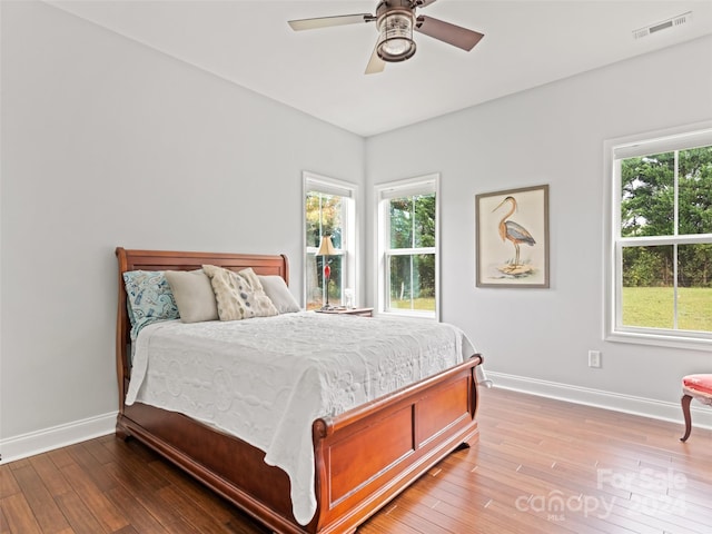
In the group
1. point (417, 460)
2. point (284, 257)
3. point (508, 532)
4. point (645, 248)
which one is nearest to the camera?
point (508, 532)

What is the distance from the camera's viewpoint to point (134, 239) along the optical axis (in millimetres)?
2982

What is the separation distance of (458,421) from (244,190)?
8.97 ft

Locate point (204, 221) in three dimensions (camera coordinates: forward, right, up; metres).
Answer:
(3.43, -1.33, 0.39)

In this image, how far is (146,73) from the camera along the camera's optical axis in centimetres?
306

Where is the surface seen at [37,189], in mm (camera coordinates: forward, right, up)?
(2529, -2055, 498)

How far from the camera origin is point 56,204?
8.55ft

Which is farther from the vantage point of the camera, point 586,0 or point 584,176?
point 584,176

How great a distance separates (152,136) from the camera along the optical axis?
122 inches

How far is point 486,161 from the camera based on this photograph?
4.06 m

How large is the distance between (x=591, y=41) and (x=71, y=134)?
381cm

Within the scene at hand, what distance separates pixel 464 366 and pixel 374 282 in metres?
2.59

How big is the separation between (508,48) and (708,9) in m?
1.23

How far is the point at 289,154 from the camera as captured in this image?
418 cm

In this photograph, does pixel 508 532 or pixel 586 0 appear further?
pixel 586 0

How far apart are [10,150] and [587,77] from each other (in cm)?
437

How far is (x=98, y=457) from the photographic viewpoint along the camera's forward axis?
244 centimetres

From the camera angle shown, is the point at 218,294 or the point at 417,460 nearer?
the point at 417,460

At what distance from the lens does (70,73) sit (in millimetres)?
2691

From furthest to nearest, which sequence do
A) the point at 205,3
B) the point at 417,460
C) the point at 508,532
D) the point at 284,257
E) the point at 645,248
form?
the point at 284,257
the point at 645,248
the point at 205,3
the point at 417,460
the point at 508,532

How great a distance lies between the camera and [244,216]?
148 inches

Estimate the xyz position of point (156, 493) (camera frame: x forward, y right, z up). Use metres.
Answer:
(2.03, -1.03, -1.17)

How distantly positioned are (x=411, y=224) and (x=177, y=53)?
2.94 metres
